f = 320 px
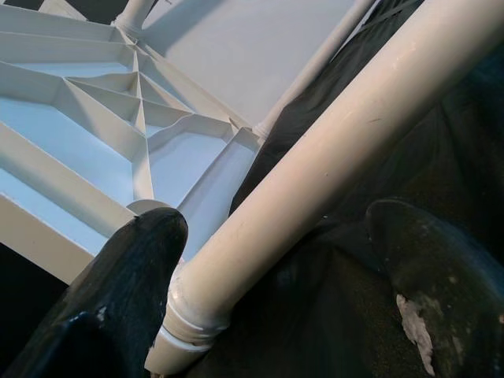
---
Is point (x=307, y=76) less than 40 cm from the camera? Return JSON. {"answer": false}
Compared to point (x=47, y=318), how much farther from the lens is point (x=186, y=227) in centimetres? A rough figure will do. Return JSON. {"answer_cm": 4}
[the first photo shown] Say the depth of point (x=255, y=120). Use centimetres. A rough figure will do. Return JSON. {"answer_cm": 72}
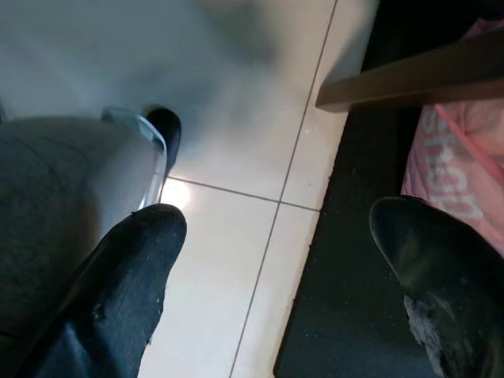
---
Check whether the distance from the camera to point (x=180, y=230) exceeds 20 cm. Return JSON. {"answer": false}
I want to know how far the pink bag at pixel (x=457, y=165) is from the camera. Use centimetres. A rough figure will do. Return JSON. {"answer_cm": 43}
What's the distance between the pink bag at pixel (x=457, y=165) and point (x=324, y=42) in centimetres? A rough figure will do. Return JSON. {"answer_cm": 31}
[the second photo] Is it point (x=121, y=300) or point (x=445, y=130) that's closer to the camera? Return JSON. {"answer": "point (x=121, y=300)"}
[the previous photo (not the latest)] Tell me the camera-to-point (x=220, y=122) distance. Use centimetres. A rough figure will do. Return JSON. {"answer_cm": 63}
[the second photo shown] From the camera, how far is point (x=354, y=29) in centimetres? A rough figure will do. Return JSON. {"answer_cm": 57}
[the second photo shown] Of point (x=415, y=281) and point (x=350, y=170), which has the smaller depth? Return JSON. {"answer": "point (x=415, y=281)"}
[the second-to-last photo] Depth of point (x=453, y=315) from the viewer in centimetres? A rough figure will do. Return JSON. {"answer_cm": 7}
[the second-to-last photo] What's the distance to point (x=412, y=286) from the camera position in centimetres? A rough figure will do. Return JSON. {"answer_cm": 8}
